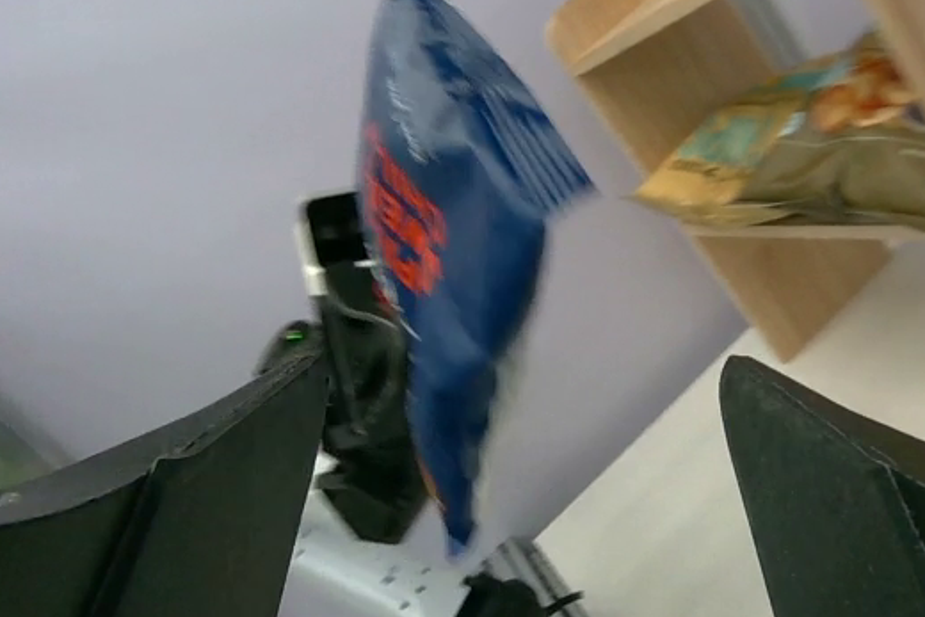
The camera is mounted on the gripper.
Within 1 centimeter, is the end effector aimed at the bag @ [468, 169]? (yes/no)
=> no
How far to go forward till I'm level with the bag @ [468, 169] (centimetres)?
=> 4.2 centimeters
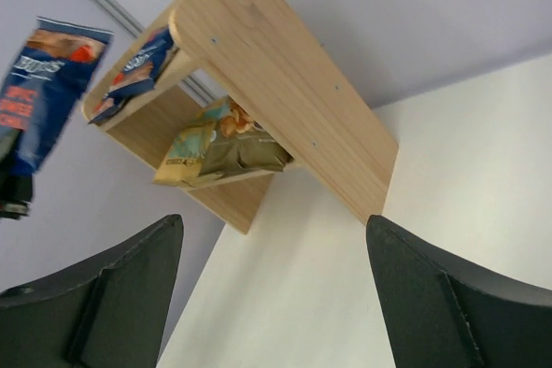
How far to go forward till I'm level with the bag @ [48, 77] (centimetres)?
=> 26.9 centimeters
